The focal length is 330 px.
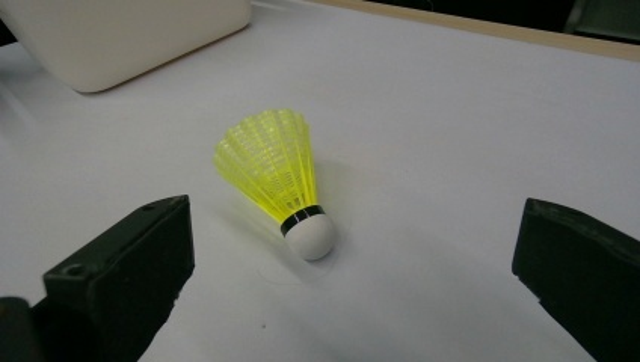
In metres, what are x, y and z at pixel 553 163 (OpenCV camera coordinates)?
(0.150, -0.011, 0.209)

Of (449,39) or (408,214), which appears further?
(449,39)

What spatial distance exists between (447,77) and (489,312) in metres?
0.223

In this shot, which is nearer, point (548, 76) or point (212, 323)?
point (212, 323)

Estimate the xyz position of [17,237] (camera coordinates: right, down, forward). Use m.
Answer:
(-0.201, 0.038, 0.217)

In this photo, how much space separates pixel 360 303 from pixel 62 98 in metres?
0.384

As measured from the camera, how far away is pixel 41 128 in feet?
1.020

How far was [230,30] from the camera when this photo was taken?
0.422 meters

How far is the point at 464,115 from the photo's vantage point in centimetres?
25.7

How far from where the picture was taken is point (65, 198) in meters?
0.238

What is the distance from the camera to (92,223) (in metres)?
0.218

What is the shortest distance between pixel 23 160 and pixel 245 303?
9.97 inches

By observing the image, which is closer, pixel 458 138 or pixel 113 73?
pixel 458 138

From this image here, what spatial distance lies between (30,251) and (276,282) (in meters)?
0.165

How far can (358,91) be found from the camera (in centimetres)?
30.2

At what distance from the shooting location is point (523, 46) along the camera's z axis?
13.11 inches

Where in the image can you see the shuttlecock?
(283, 181)

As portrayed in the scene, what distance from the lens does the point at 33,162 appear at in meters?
0.274
